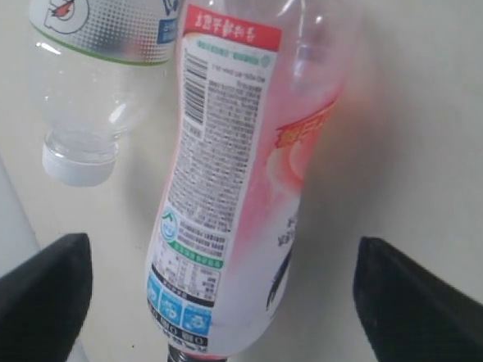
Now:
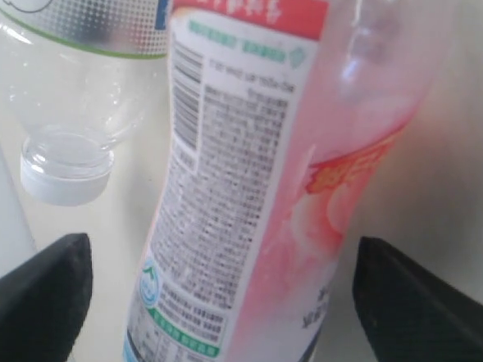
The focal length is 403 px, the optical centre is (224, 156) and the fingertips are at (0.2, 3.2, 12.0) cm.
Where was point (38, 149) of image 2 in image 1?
[60, 140]
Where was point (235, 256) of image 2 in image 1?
[231, 194]
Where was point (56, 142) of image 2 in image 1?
[73, 134]
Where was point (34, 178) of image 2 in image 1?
[56, 162]
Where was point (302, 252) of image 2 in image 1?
[274, 190]
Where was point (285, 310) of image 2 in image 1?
[266, 231]
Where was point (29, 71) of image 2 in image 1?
[61, 78]
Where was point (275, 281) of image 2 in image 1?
[258, 210]
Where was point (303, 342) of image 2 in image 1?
[279, 258]
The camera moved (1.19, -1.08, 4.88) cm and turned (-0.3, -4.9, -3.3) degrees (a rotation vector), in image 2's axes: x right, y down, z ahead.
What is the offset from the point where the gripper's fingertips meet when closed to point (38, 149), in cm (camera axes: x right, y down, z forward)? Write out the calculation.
In image 1: (60, 140)
Lens distortion: small
Without the rotation = (60, 140) rotated by (0.3, 4.9, 3.3) degrees = (100, 130)
Parallax in x = 100 − 38 = 62 px
Pixels from centre = 100 − 224 = -124 px
Depth = (focal length × move right − pixels from centre × move ahead) ÷ parallax = (403 × 1.19 − (-124) × 4.88) ÷ 62 = (479.57 − (-605.12)) ÷ 62 = 1084.69 ÷ 62 = 17.5 cm
Right of the camera = (x − centre x) × depth ÷ focal length = (38 − 224) × 17.5 ÷ 403 = -8.1 cm
Down from the camera = (y − centre y) × depth ÷ focal length = (149 − 156) × 17.5 ÷ 403 = -0.3 cm
Offset = (right, down, depth) − fingertips = (-8.1, -0.3, 17.5) − (0.2, 3.2, 12.0) = (-8.3, -3.5, 5.5) cm
Would the fingertips close on that exact spot? no
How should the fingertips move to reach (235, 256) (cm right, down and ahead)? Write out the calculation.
In image 1: (231, 194)
Lens distortion: small
Without the rotation = (231, 194) rotated by (0.3, 4.9, 3.3) degrees = (263, 193)
Parallax in y = 193 − 256 = -63 px
Pixels from centre = 193 − 156 = 37 px
Depth = (focal length × move down − pixels from centre × move ahead) ÷ parallax = (403 × (-1.08) − 37 × 4.88) ÷ (-63) = (-435.24 − 180.56) ÷ (-63) = -615.8 ÷ (-63) = 9.8 cm
Right of the camera = (x − centre x) × depth ÷ focal length = (235 − 224) × 9.8 ÷ 403 = 0.3 cm
Down from the camera = (y − centre y) × depth ÷ focal length = (256 − 156) × 9.8 ÷ 403 = 2.4 cm
Offset = (right, down, depth) − fingertips = (0.3, 2.4, 9.8) − (0.2, 3.2, 12.0) = (0.1, -0.8, -2.2) cm
Would the fingertips close on that exact spot? maybe
